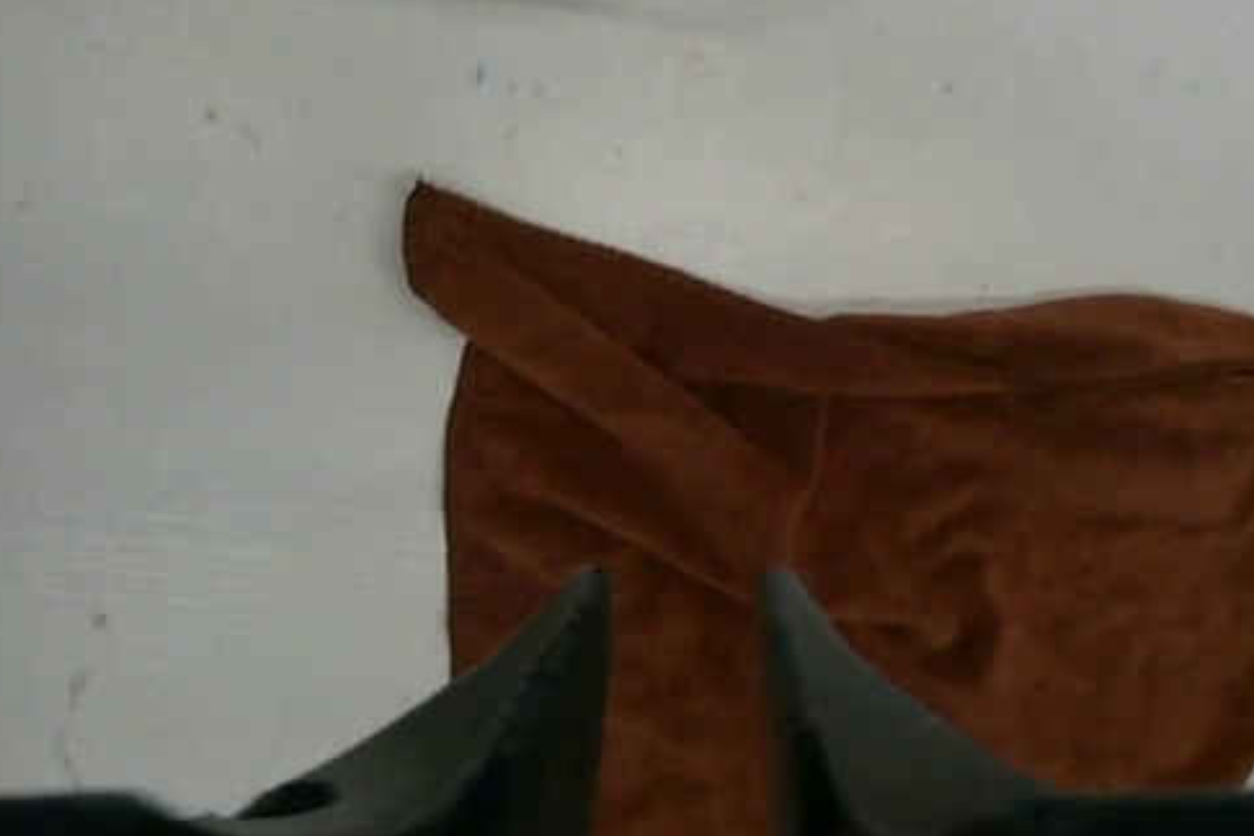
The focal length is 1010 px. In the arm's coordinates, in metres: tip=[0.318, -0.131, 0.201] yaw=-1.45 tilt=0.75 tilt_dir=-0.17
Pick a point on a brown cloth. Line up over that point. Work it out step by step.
Brown cloth: pixel (1100, 522)
Going straight down, the gripper lands at: (558, 416)
Error right in the picture ~ 0.205 m
Error up in the picture ~ -0.048 m
Picture right, in the arm's axes = (cos(yaw), sin(yaw)) = (cos(-1.45), sin(-1.45)) = (0.121, -0.993)
Picture up, in the arm's axes = (-sin(yaw), cos(yaw)) = (0.993, 0.121)
Move = error right * picture right + error up * picture up = 0.205 * (0.121, -0.993) + (-0.048) * (0.993, 0.121) = (-0.023, -0.209) m
Target = tip + move = (0.318, -0.131) + (-0.023, -0.209) = (0.295, -0.340) m
Length of the move = sqrt((-0.023)**2 + (-0.209)**2) = 0.210 m
Lined up to begin with (within 0.02 m)? 0.210 >= 0.02, so no
